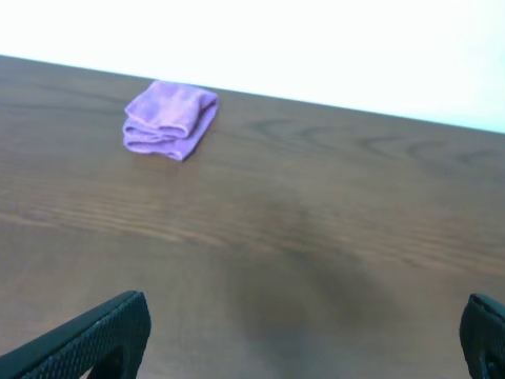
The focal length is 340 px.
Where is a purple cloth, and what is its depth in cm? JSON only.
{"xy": [172, 111], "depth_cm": 53.8}
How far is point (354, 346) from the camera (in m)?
0.394
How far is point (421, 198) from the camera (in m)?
0.565
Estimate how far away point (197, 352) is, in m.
0.364
